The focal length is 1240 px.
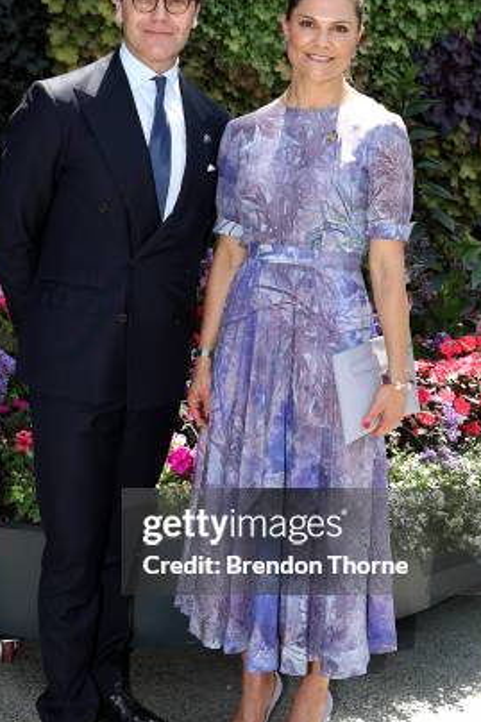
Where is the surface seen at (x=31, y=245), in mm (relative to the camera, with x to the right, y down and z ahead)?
(-488, -269, 2872)

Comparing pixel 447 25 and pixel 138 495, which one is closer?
pixel 138 495

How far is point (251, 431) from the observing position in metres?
2.93

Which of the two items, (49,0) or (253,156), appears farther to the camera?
(49,0)

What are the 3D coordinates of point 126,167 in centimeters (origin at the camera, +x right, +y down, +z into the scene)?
(-26, -44, 278)

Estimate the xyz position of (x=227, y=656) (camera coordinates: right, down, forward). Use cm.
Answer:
(-4, 91, 380)

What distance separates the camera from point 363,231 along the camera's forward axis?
2.88m

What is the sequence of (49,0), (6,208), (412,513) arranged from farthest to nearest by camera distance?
(49,0)
(412,513)
(6,208)

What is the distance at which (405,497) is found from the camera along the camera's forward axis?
12.6 feet

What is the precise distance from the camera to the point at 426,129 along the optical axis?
633 centimetres

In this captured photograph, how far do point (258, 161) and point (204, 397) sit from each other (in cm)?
59

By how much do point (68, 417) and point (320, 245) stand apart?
706 mm

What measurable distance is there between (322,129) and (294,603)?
1.12 metres

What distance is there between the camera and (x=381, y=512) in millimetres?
3002

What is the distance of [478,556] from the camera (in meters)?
4.04

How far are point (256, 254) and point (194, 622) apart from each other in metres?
0.93

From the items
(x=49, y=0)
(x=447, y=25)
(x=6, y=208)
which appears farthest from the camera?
(x=447, y=25)

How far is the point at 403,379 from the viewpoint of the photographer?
9.46 ft

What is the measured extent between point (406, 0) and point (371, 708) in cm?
395

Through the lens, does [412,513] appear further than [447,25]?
No

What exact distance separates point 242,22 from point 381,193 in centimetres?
322

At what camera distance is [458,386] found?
4.50 m

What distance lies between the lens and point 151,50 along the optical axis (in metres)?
2.81
